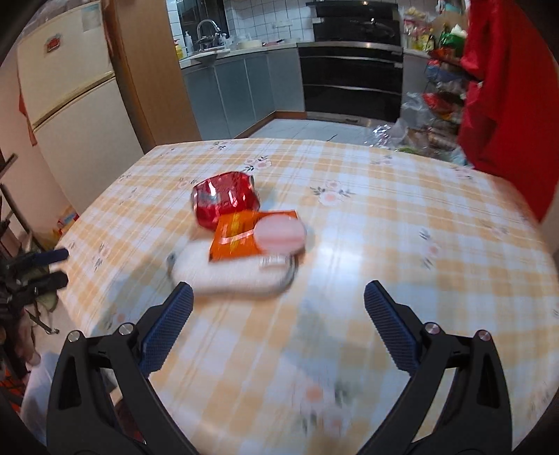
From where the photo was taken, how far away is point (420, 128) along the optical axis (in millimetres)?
1089

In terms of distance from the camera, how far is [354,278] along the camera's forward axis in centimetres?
23.4

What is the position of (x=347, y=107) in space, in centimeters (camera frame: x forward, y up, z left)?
(167.6, 105.3, -61.3)

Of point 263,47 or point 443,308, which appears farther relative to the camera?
point 263,47

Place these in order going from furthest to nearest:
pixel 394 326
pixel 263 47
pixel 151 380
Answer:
pixel 263 47, pixel 151 380, pixel 394 326

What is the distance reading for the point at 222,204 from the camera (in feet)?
0.99

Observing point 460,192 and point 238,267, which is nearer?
point 238,267

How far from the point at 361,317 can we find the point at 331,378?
0.07 meters

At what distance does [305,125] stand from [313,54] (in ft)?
2.28

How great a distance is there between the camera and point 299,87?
171.2 cm

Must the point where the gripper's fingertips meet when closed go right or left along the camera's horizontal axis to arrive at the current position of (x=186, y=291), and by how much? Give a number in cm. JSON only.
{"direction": "left", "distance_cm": 5.0}

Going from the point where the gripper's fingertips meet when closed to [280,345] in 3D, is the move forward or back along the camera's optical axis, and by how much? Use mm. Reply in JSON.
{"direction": "forward", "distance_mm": 63}

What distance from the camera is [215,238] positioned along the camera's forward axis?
0.27 metres

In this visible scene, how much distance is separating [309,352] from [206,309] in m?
0.13

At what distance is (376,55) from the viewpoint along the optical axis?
1.19 meters

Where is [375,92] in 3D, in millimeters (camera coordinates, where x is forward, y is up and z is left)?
(1441, 1115, -807)

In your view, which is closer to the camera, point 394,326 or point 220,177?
point 394,326

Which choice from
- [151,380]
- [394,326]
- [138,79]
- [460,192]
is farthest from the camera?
[138,79]

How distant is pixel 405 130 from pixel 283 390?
145.3 centimetres

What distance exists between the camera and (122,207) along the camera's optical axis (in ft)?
1.38

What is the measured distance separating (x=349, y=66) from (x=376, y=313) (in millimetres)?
1934

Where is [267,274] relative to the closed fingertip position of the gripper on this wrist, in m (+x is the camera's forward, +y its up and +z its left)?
(0.105, -0.019, 0.015)

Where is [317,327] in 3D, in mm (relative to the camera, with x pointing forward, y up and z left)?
(201, -106, -38)

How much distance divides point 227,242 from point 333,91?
6.194 ft

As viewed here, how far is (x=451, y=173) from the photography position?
348mm

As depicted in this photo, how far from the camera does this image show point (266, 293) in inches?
9.23

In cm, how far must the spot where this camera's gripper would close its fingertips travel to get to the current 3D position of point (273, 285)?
10.5
